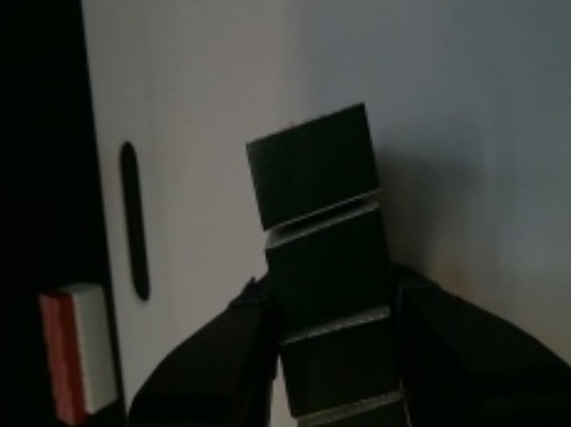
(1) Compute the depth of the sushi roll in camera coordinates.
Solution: 11.3 cm.
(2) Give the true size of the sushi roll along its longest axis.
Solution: 3.5 cm.
